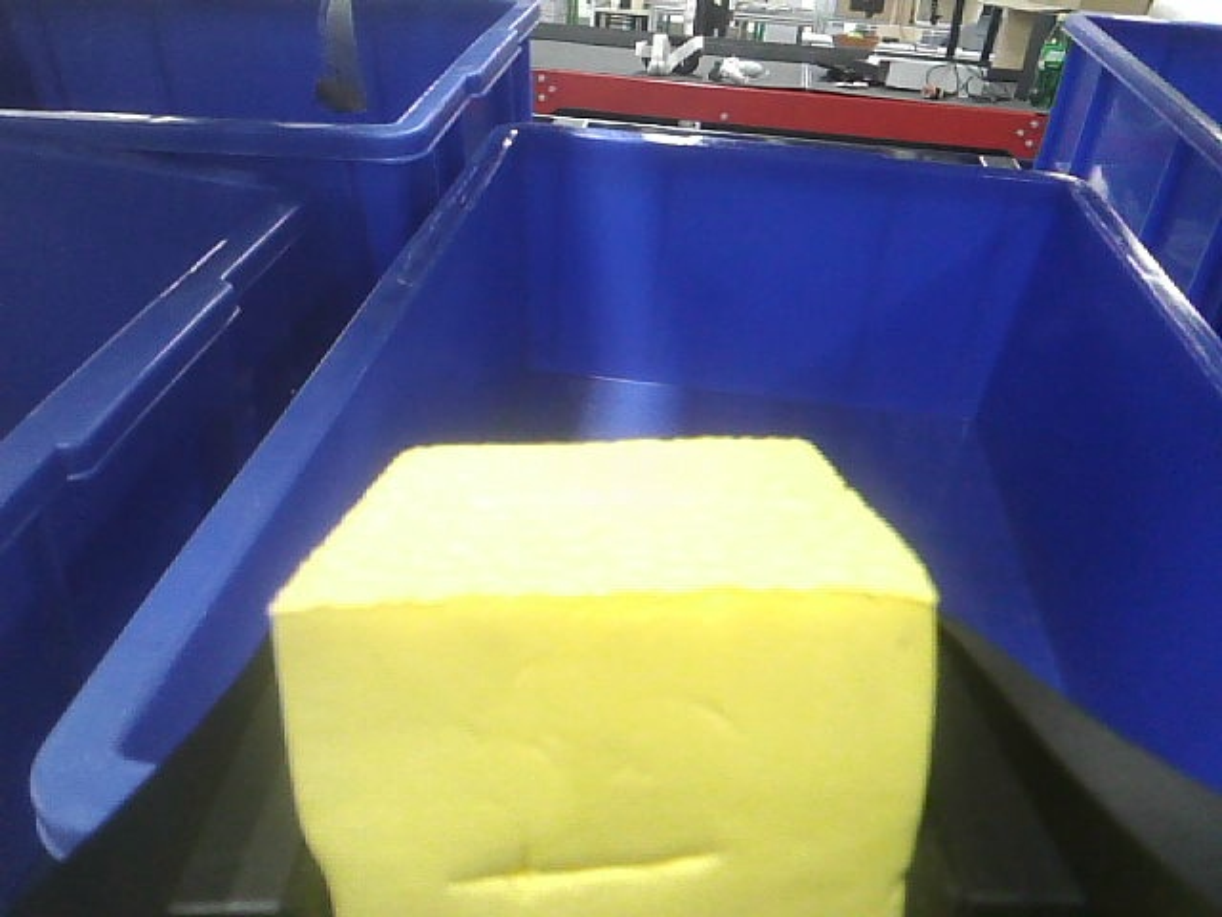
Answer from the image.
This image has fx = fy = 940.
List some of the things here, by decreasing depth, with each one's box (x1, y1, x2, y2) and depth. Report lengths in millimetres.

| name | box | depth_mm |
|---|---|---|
| blue plastic bin | [0, 0, 537, 308] | 828 |
| blue plastic bin | [1037, 13, 1222, 329] | 782 |
| blue plastic bin | [32, 126, 1222, 856] | 613 |
| blue plastic bin | [0, 143, 330, 911] | 374 |

